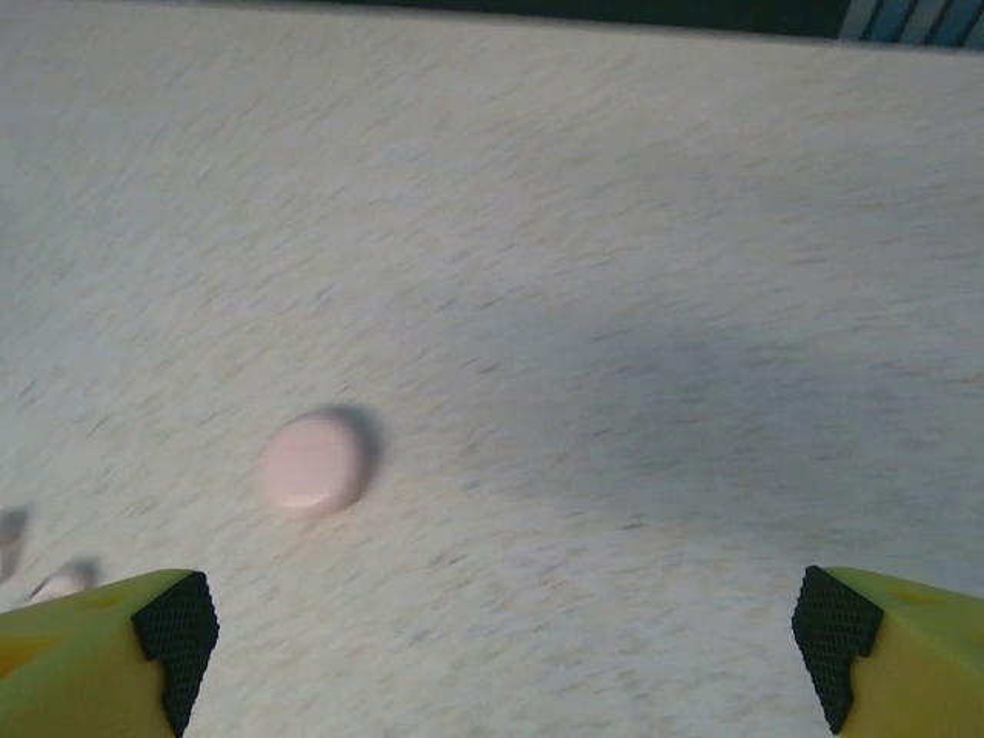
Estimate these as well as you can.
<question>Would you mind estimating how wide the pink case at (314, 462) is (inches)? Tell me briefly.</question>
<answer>The true width of the pink case at (314, 462) is 1.9 in.</answer>
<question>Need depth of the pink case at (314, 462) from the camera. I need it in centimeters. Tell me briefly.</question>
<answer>The pink case at (314, 462) appears at a camera distance of 27.9 cm.</answer>
